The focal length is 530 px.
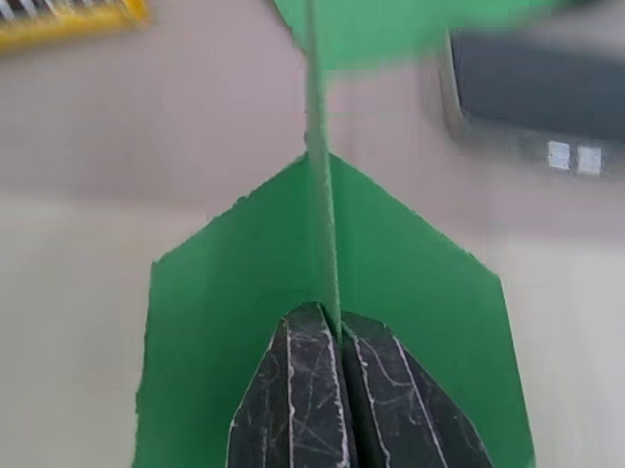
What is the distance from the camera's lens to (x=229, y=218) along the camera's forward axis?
6.48 inches

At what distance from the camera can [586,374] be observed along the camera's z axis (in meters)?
0.161

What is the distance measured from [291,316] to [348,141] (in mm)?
129

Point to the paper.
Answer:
(200,343)

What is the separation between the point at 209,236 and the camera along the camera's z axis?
0.523 feet

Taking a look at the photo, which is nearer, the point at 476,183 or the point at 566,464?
the point at 566,464

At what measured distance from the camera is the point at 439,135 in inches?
8.45

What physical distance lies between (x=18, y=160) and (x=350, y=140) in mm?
117

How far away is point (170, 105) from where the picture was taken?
0.198 m

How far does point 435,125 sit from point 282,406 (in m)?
0.175

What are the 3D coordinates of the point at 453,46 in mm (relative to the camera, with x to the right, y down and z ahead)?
(64, -85, 245)

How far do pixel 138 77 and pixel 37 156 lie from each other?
51 mm

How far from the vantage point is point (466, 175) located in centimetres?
20.4

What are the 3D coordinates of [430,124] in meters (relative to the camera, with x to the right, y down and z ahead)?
(0.048, -0.044, 0.217)

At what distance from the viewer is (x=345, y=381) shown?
7.0 centimetres

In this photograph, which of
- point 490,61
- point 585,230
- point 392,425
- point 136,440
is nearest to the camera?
point 392,425

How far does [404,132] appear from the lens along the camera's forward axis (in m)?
0.212

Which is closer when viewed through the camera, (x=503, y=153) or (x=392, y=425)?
(x=392, y=425)
